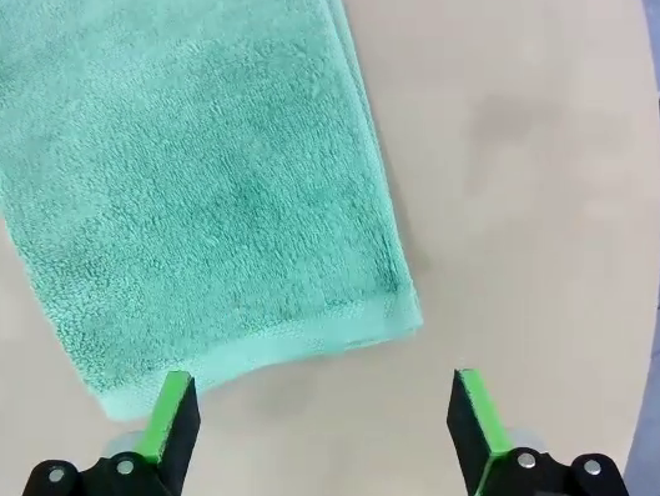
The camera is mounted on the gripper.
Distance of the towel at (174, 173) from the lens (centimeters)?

18.3

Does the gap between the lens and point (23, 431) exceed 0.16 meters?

Yep

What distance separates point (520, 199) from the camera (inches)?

7.8

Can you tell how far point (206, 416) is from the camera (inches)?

8.9

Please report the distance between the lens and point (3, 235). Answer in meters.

0.187

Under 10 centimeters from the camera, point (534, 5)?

Nope

